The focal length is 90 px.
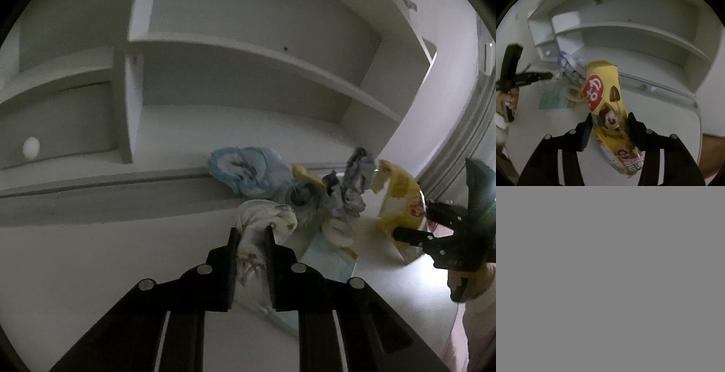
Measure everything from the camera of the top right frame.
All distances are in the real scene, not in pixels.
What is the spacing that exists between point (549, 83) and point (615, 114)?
0.266 metres

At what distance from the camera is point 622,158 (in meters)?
0.090

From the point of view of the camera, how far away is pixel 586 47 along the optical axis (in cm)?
39.6

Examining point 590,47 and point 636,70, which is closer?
point 636,70

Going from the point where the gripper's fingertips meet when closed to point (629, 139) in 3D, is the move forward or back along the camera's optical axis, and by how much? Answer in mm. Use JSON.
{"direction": "back", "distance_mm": 39}

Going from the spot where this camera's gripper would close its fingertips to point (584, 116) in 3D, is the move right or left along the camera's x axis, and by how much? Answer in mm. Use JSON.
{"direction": "left", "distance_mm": 53}

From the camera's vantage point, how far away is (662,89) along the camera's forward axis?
0.683ft

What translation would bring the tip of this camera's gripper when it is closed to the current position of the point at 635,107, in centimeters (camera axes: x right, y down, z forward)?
(5.4, -1.4, 5.2)

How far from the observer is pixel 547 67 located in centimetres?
32.4

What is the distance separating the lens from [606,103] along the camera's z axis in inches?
3.71

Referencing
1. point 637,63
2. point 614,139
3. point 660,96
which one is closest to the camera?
point 614,139

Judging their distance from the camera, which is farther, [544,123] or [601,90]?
[544,123]

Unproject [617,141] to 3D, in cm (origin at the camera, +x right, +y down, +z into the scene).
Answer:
(1.0, 5.2, 9.2)

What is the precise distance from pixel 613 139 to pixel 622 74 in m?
0.195

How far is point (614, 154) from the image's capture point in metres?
0.094

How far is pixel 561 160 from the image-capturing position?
116 mm

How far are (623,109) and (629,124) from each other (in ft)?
0.064

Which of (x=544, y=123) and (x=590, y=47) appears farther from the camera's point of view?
(x=590, y=47)

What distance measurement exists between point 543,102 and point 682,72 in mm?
496

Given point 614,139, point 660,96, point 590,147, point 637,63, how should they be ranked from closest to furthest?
point 614,139, point 590,147, point 660,96, point 637,63

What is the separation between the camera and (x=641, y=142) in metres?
0.068

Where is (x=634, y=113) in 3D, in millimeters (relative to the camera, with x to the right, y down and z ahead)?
(51, 34, 172)

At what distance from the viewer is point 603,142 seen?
0.099m

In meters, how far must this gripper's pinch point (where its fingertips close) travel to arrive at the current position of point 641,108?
0.083

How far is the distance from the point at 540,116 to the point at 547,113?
0.027 m

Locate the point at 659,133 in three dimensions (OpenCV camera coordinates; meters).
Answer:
(0.096, 0.072, 0.139)

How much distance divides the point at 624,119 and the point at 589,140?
86mm
